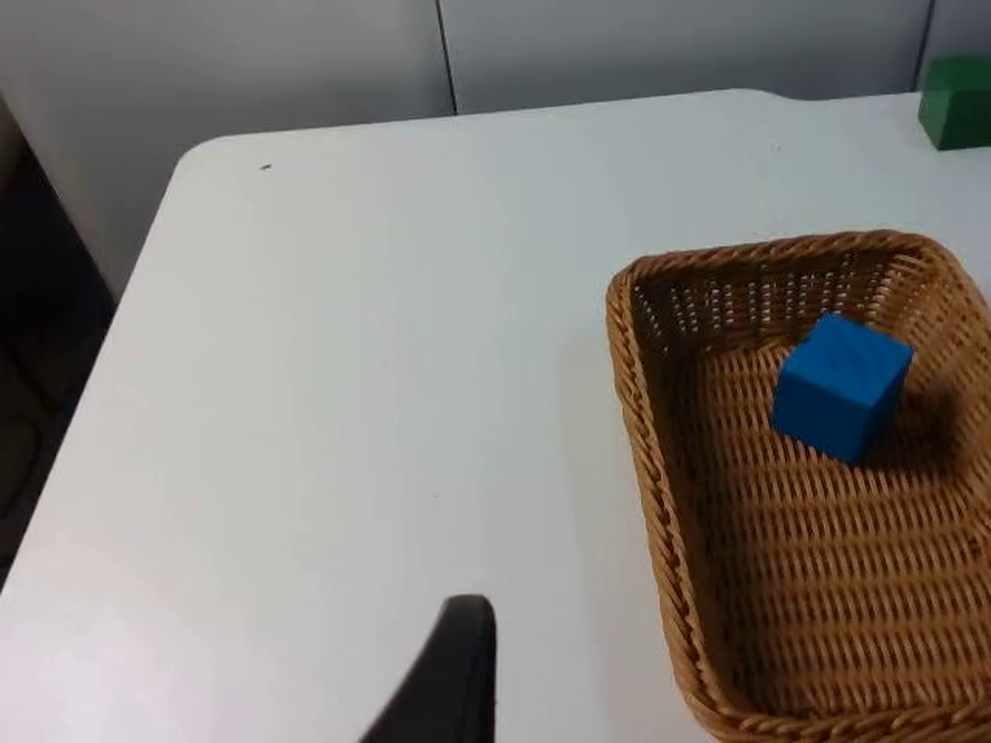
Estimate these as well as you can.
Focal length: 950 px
the blue cube camera depth: 19 in.
